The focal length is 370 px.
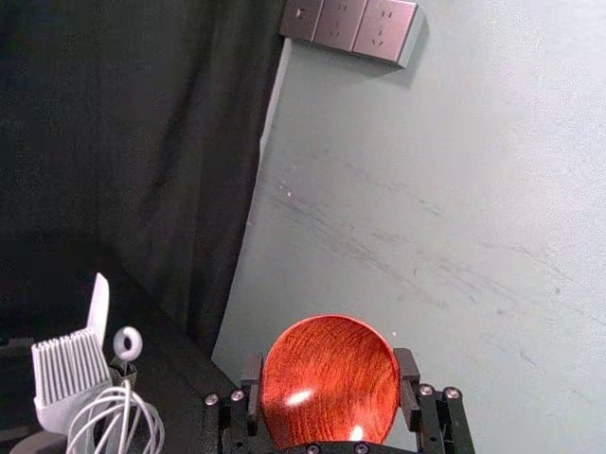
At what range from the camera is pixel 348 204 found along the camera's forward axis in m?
0.714

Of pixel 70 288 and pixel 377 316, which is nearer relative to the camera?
pixel 70 288

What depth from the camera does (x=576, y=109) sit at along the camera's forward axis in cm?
48.8

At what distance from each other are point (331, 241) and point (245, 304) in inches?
12.11

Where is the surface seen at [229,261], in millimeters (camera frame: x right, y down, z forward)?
(-169, 79, 870)

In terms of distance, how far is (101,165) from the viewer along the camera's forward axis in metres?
0.694

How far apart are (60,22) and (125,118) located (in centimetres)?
16.7

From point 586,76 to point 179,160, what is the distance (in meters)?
0.683

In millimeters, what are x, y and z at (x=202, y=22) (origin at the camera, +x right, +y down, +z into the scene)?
(-179, -369, 663)

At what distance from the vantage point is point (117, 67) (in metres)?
0.625

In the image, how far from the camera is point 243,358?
0.949m

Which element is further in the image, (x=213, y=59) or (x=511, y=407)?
(x=213, y=59)

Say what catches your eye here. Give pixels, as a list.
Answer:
- bowl (330, 379)

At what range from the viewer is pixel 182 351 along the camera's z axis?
21.40 inches

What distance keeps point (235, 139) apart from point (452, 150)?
42.5cm

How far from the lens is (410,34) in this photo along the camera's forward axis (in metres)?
0.582

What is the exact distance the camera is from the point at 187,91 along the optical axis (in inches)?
27.73
